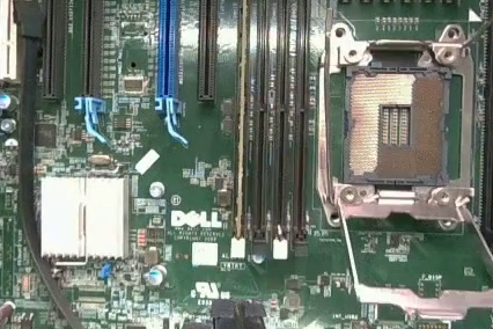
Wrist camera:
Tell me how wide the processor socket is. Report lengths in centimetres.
5.0 cm, roughly.
